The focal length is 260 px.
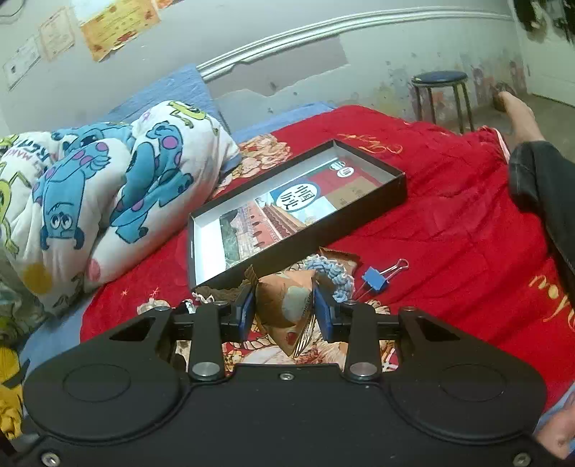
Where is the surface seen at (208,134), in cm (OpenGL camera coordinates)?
(-18.4, 21.7, -59.6)

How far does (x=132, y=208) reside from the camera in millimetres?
489

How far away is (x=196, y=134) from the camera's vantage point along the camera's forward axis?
554mm

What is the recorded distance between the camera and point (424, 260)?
0.259 m

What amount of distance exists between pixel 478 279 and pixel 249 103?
1.217m

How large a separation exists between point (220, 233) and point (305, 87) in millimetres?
1047

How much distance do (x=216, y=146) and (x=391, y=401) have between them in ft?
2.177

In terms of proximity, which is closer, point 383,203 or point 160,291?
point 383,203

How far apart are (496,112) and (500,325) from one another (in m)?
2.193

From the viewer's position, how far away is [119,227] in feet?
1.581

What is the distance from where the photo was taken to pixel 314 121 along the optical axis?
773mm

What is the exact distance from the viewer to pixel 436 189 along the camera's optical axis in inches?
13.24

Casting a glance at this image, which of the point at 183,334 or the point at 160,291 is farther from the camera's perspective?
the point at 160,291

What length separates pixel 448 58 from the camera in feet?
4.220

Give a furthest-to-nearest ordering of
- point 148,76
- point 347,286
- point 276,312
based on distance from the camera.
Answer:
point 148,76, point 347,286, point 276,312

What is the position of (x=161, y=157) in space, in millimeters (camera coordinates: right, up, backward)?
(-251, 139, -490)

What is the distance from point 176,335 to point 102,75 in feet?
4.545

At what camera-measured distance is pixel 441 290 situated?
220 millimetres

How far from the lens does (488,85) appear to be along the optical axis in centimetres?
145.0

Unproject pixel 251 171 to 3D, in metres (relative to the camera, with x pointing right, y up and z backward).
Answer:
(-0.083, 0.130, -0.628)

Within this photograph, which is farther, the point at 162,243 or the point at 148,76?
the point at 148,76

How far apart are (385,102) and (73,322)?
166.0 centimetres

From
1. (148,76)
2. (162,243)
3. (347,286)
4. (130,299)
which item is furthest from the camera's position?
(148,76)
